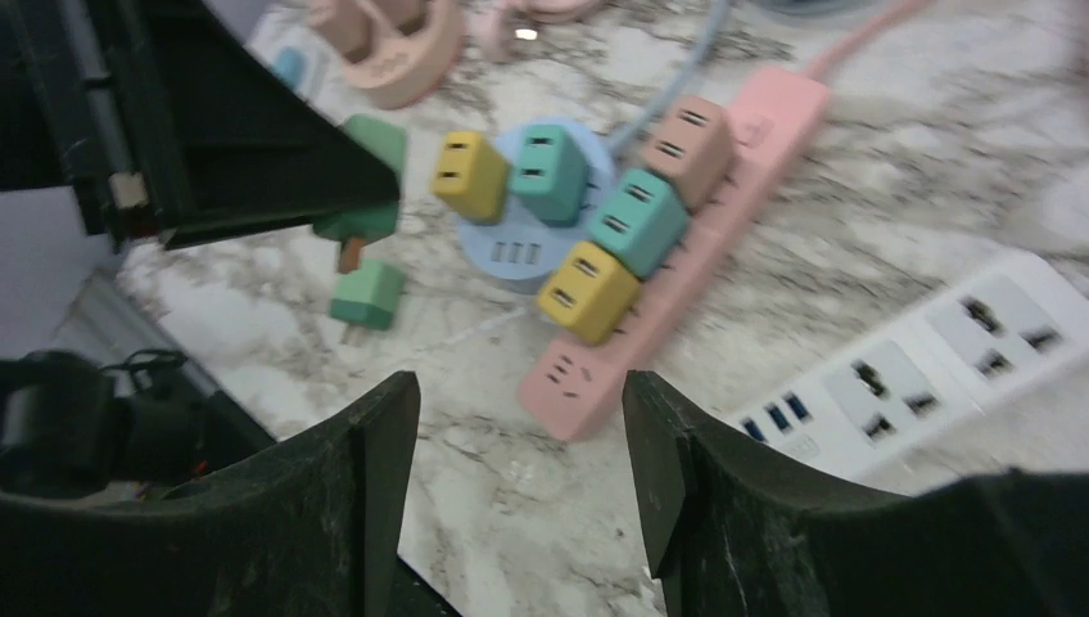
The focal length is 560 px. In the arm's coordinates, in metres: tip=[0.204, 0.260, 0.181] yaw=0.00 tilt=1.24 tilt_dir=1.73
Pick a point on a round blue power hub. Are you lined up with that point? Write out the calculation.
Round blue power hub: at (515, 250)
Going straight down, the gripper lands at: (671, 440)
Gap right in the picture ≈ -0.077 m
Gap up in the picture ≈ 0.113 m
Picture right, in the arm's axes = (cos(yaw), sin(yaw)) = (cos(0.00), sin(0.00)) = (1.000, 0.000)
Picture up, in the arm's axes = (-sin(yaw), cos(yaw)) = (0.000, 1.000)
Move = gap right × picture right + gap up × picture up = -0.077 × (1.000, 0.000) + 0.113 × (0.000, 1.000) = (-0.077, 0.113) m
Target = tip + move = (0.204, 0.260) + (-0.077, 0.113) = (0.127, 0.373) m
Distance to move = √((-0.077)² + 0.113²) = 0.137 m
Lined up (within 0.02 m)? 0.137 ≥ 0.02, so no
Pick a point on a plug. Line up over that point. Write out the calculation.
Plug: at (550, 174)
Going straight down, the gripper lands at: (671, 440)
Gap right in the picture ≈ -0.033 m
Gap up in the picture ≈ 0.127 m
Picture right, in the arm's axes = (cos(yaw), sin(yaw)) = (cos(0.00), sin(0.00)) = (1.000, 0.000)
Picture up, in the arm's axes = (-sin(yaw), cos(yaw)) = (0.000, 1.000)
Move = gap right × picture right + gap up × picture up = -0.033 × (1.000, 0.000) + 0.127 × (0.000, 1.000) = (-0.033, 0.127) m
Target = tip + move = (0.204, 0.260) + (-0.033, 0.127) = (0.171, 0.387) m
Distance to move = √((-0.033)² + 0.127²) = 0.131 m
Lined up before the move (within 0.02 m)? 0.131 ≥ 0.02, so no
